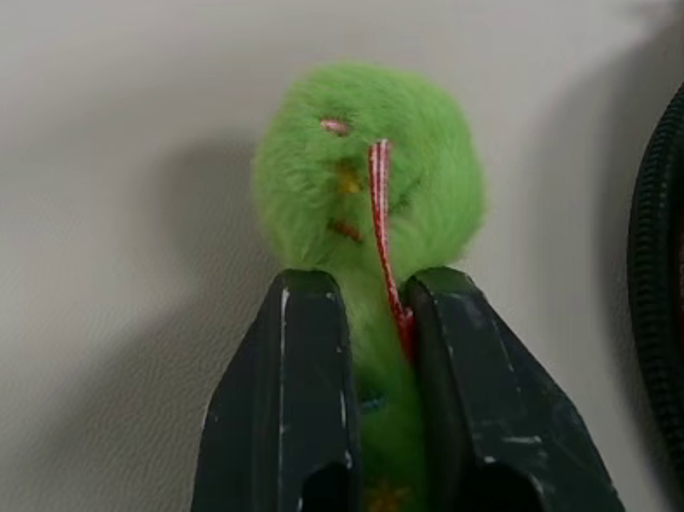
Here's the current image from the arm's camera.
Question: Depth of the surface at (78,157) from the viewer?
Answer: Approx. 11.4 cm.

Question: Which is the closer of the two, the surface at (629,339) or the green charm at (367,176)?
Answer: The green charm at (367,176).

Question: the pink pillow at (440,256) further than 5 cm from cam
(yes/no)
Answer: Can't see any pink pillow.

